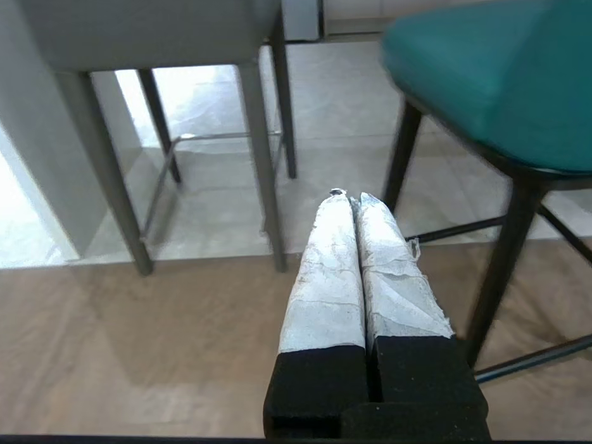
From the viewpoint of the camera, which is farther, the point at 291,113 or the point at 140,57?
the point at 291,113

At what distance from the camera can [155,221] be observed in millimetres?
1238

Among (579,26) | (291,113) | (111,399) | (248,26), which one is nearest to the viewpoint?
(579,26)

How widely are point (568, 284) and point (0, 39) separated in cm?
139.9

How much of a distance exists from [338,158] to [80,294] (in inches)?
35.22

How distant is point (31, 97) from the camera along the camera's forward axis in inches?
38.51

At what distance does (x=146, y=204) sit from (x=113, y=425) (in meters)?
0.70

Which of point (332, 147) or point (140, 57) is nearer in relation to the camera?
point (140, 57)

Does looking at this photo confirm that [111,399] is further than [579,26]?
Yes

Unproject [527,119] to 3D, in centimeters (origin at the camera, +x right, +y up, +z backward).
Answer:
(22.1, 9.8, -38.1)

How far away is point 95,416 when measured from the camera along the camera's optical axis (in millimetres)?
807

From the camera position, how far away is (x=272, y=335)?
0.92 metres

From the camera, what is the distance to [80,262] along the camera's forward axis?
3.702 feet

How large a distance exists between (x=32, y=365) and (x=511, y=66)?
3.430ft

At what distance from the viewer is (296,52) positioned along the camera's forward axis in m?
2.29

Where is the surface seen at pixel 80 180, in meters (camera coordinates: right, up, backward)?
(-0.593, 0.115, -1.154)

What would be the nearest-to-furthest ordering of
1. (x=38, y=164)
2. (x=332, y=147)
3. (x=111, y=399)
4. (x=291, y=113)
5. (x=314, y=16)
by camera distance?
(x=111, y=399)
(x=38, y=164)
(x=291, y=113)
(x=332, y=147)
(x=314, y=16)

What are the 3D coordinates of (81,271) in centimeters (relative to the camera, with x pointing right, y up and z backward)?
(-56.7, -13.1, -110.4)

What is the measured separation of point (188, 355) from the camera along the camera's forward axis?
2.935 feet

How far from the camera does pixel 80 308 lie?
1.01m

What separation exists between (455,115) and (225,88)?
65.19 inches

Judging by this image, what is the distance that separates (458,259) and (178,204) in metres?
0.84

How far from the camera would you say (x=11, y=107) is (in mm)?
908
